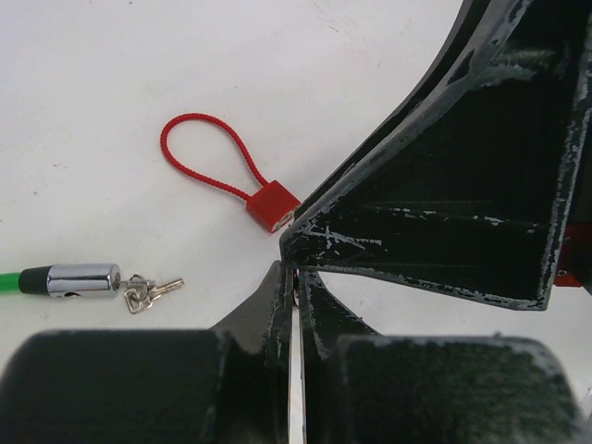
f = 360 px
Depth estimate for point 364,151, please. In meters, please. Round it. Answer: 0.13 metres
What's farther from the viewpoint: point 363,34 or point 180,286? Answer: Point 363,34
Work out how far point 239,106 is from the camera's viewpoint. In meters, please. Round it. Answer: 0.34 metres
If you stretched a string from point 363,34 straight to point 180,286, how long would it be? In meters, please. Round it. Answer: 0.35 metres
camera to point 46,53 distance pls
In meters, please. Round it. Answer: 0.33 metres
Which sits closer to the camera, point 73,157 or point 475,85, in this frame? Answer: Point 475,85
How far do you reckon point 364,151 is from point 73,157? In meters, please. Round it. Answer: 0.26 metres
